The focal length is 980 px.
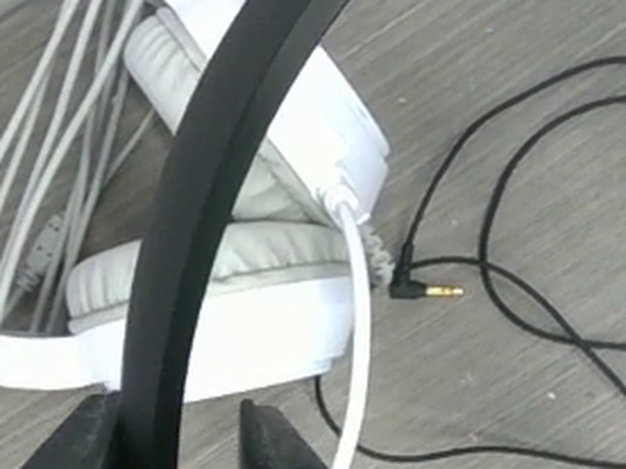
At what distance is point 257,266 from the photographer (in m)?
0.30

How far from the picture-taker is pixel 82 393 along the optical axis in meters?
0.39

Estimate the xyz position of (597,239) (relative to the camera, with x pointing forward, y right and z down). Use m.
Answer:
(0.404, 0.111, 0.003)

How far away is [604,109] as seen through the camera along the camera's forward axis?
0.41 metres

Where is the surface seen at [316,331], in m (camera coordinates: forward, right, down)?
(0.313, 0.000, 0.031)

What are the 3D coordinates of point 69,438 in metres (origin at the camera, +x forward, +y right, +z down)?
(0.115, -0.030, 0.025)

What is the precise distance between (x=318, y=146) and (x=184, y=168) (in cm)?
19.9

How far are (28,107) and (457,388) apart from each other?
0.651ft

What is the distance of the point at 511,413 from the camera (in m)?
0.40

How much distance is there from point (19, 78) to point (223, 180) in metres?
0.32

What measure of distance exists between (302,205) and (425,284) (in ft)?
0.34

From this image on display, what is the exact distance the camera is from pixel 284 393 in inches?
15.56

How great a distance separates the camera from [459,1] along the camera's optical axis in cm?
40.9

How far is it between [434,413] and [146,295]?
29.9 centimetres

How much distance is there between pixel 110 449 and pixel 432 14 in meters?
0.32

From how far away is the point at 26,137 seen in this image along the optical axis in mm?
342

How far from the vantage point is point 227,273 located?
298 millimetres

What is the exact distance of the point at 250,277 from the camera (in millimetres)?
301
